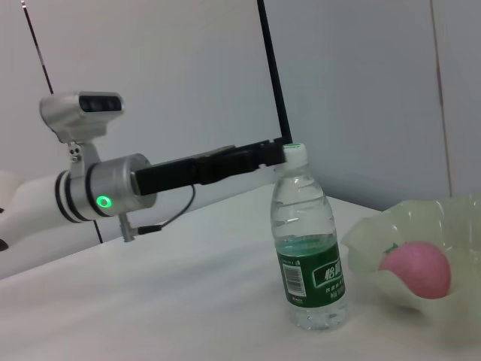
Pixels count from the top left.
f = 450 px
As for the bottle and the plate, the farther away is the plate.
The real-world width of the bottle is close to fifty-eight millimetres.
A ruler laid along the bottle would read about one hundred seventy-seven millimetres.
